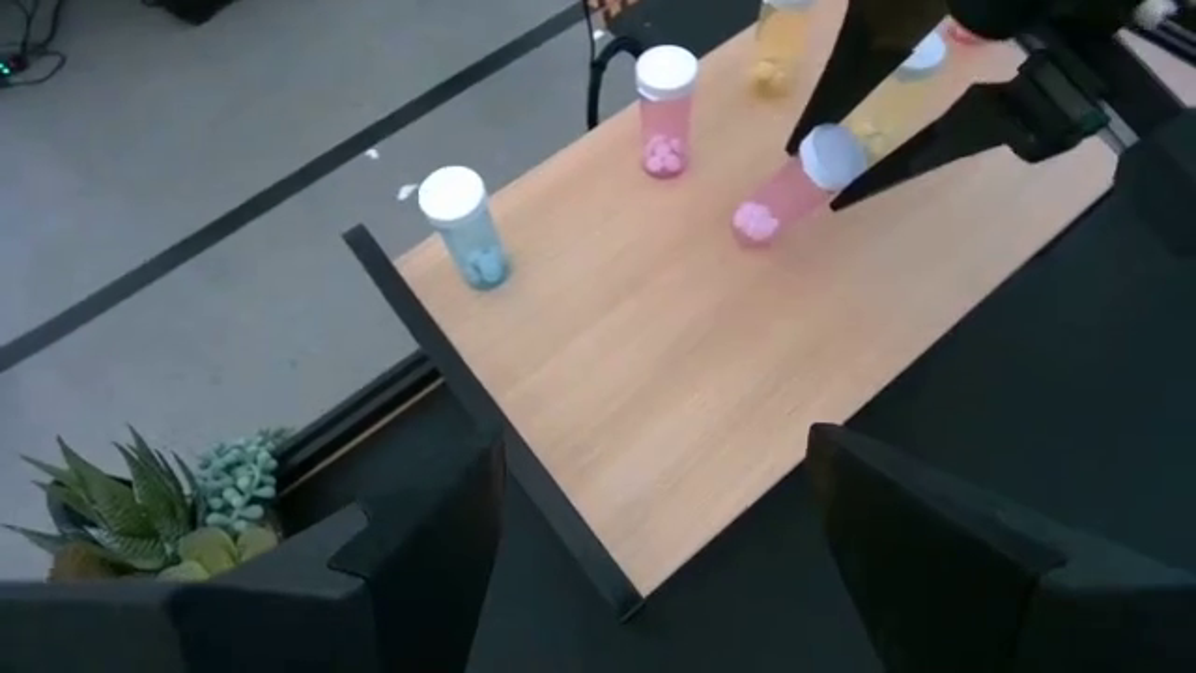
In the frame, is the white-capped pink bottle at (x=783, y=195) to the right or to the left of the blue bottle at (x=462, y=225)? Right
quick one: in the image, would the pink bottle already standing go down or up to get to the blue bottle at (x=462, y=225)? Down
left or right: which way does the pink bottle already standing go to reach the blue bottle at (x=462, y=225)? Left
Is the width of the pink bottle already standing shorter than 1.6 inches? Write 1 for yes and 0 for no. 1
